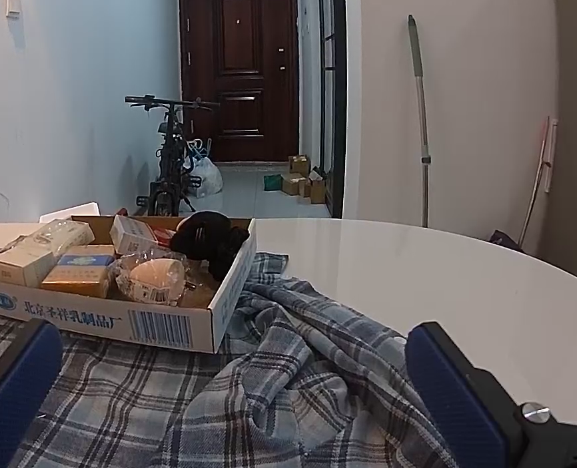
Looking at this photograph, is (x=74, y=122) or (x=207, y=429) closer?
(x=207, y=429)

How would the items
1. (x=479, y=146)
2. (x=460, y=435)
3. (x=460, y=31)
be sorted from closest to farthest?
1. (x=460, y=435)
2. (x=460, y=31)
3. (x=479, y=146)

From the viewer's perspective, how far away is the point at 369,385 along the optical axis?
0.817 feet

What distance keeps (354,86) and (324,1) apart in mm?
1578

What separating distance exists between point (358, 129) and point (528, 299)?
124.4 centimetres

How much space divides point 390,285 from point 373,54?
1.247 meters

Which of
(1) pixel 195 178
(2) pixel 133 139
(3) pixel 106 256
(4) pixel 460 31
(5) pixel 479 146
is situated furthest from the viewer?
(1) pixel 195 178

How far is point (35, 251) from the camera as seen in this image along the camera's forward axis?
0.333 m

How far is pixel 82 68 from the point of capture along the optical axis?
171.0 centimetres

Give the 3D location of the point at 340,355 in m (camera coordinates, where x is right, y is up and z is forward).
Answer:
(0.037, -0.083, 0.273)

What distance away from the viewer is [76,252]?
13.96 inches

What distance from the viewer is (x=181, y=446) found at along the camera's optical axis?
206 millimetres

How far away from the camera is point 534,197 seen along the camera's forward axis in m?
1.611

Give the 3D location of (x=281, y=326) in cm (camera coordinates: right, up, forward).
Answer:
(-0.4, -7.0, 30.4)

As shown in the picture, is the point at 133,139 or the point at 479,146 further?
the point at 133,139

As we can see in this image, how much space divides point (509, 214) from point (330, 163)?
4.906 ft

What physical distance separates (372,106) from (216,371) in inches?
54.57

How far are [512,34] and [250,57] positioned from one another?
9.871 feet

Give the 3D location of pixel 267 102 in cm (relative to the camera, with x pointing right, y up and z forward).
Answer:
(-19.8, 135.7, 407.9)

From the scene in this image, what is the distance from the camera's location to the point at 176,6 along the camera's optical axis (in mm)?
3580

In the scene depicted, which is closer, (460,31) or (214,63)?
(460,31)

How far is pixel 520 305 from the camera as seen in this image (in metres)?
0.383

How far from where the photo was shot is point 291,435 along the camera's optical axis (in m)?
0.221
